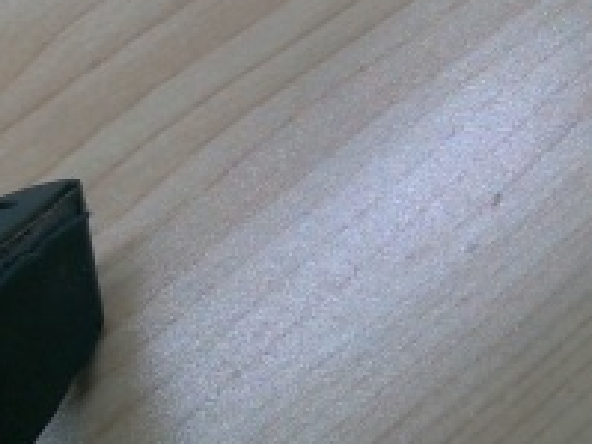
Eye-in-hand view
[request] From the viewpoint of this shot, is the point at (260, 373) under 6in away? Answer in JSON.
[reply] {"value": true}
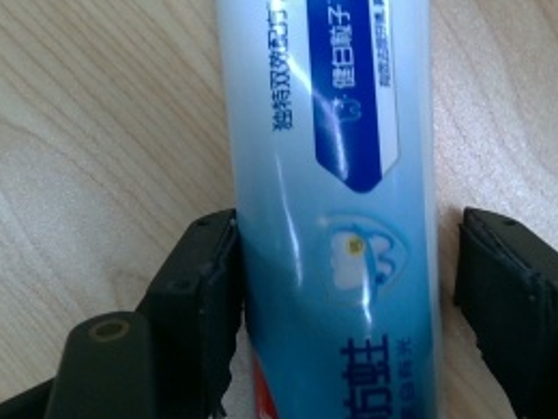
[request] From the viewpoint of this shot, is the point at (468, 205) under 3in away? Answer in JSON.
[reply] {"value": false}
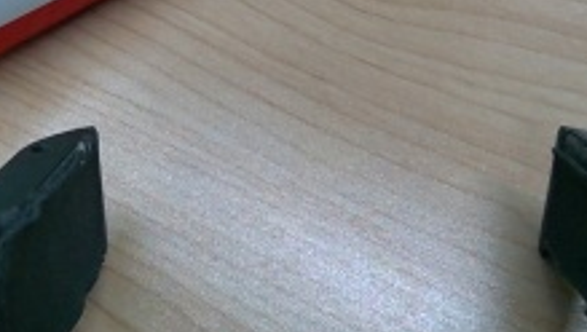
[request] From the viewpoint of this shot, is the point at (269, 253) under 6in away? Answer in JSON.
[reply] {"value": true}
